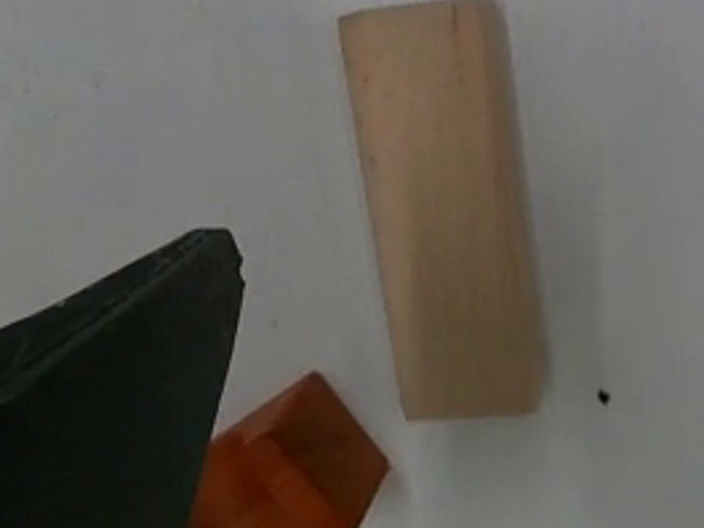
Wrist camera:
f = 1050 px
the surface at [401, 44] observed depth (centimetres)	20.7
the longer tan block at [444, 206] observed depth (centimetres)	21.6
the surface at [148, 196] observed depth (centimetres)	25.0
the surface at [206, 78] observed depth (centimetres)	23.7
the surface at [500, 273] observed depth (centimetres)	21.7
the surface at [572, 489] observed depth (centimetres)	24.5
